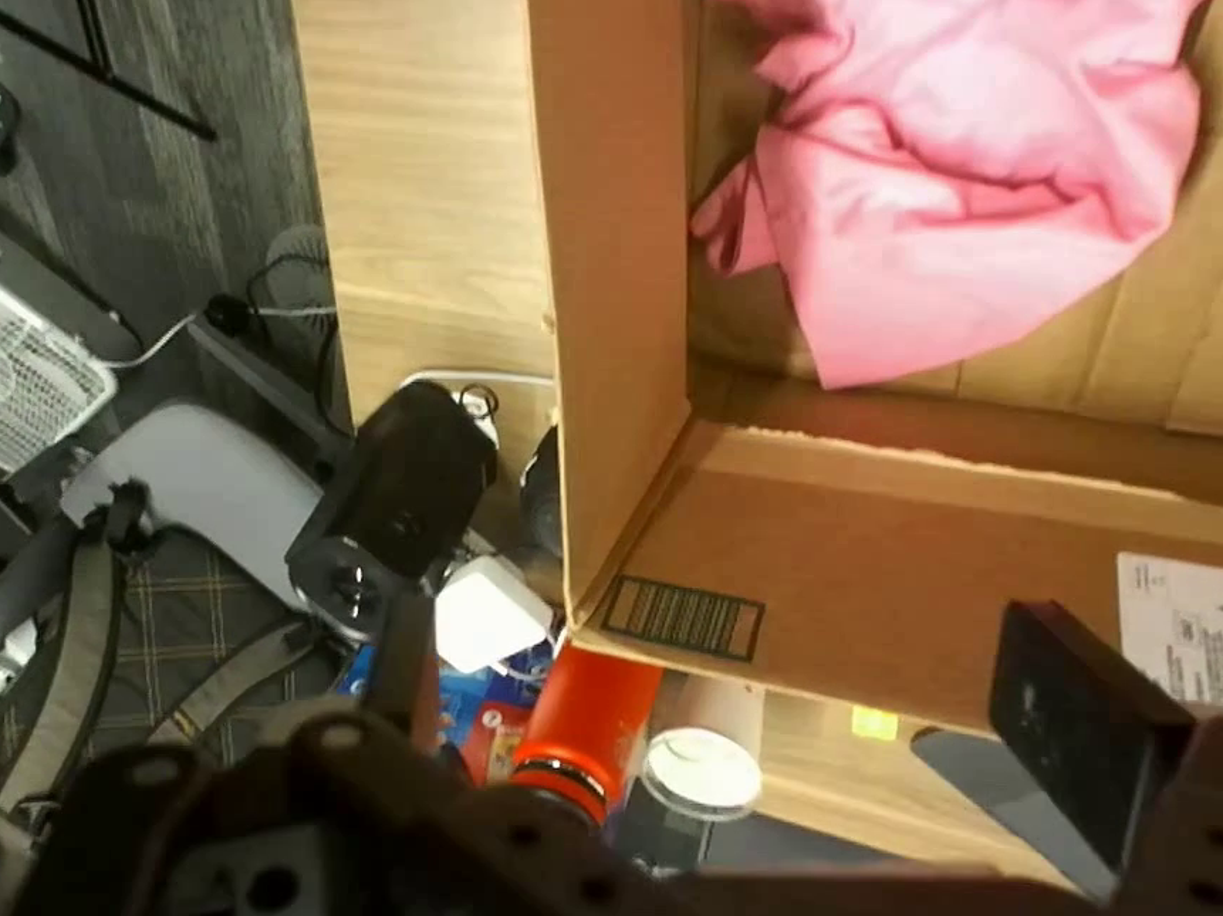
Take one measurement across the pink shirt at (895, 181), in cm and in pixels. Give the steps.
Real size ≈ 22.8 cm
Opposite edges: (722, 181), (1181, 181)
Size in pixels = 1181 − 722 = 459 px
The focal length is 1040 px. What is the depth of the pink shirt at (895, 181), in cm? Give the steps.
Distance from the camera = focal length × real size ÷ size in pixels = 1040 × 22.8 ÷ 459 = 51.7 cm
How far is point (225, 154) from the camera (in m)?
1.70
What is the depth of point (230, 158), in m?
1.70
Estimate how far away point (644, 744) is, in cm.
82.7
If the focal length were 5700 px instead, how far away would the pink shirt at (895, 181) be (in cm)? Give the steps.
Distance from the camera = focal length × real size ÷ size in pixels = 5700 × 22.8 ÷ 459 = 283.1 cm
